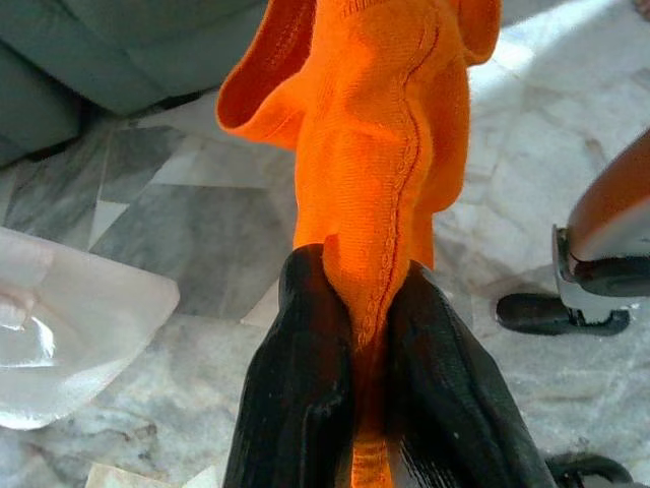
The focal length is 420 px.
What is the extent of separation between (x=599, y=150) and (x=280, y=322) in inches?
35.99

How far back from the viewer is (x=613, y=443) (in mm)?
600

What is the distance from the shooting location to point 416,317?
6.4cm

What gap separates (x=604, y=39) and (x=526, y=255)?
0.543m

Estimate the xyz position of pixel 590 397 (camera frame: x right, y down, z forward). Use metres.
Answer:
(0.408, 0.239, 0.627)

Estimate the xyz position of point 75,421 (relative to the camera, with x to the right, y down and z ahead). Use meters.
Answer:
(-0.522, 0.373, 0.849)

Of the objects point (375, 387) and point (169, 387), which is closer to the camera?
point (375, 387)

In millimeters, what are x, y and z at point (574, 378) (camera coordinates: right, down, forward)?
(391, 215, 641)

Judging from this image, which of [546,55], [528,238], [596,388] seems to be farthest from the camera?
[546,55]

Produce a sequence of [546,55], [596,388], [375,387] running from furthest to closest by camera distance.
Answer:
1. [546,55]
2. [596,388]
3. [375,387]

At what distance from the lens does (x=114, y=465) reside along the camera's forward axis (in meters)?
0.796

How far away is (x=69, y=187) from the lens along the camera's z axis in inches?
42.66

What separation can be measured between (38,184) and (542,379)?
128.3 cm

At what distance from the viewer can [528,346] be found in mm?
674

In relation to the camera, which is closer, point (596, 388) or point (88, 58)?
point (596, 388)

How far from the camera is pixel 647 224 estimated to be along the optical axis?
315 mm

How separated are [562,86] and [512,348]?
1.864ft

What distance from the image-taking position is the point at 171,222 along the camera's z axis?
3.157ft

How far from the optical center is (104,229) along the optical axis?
1003 millimetres

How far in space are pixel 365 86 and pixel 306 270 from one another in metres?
0.038

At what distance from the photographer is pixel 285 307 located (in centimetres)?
6.6

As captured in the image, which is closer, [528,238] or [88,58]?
[528,238]

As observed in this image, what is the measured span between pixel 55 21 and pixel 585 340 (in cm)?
115.5
